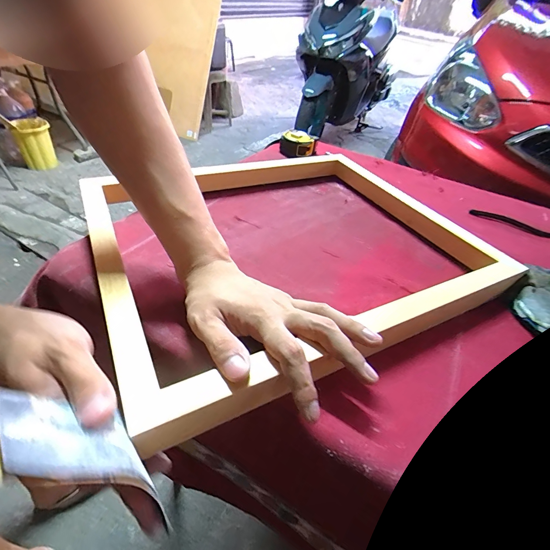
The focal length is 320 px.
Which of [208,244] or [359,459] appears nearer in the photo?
[359,459]

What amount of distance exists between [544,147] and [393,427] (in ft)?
4.01

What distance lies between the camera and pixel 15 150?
2003 mm

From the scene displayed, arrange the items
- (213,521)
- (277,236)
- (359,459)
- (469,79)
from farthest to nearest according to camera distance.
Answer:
(469,79) → (213,521) → (277,236) → (359,459)

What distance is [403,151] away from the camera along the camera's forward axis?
1568 millimetres

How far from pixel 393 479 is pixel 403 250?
28.9 cm

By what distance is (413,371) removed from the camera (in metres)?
0.28

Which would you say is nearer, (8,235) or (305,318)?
(305,318)

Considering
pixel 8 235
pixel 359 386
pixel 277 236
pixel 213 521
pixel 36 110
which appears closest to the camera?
pixel 359 386

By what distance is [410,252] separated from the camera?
429mm

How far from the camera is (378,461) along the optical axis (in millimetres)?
220

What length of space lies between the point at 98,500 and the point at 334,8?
289.3 centimetres

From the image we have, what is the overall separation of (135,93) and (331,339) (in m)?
0.26

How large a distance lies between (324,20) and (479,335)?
8.566 feet

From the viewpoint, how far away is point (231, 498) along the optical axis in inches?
16.82

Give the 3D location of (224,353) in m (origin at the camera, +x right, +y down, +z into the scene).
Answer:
(-0.035, 0.054, 0.221)

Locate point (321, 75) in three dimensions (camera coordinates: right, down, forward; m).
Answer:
(0.335, -1.440, 2.311)

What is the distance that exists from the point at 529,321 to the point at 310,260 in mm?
240

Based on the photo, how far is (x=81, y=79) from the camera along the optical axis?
259 millimetres

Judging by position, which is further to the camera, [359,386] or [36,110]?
[36,110]

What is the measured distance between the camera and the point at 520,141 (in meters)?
1.07

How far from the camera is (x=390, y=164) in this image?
653mm

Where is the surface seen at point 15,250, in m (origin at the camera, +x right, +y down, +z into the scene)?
(-1.179, -0.112, 1.455)
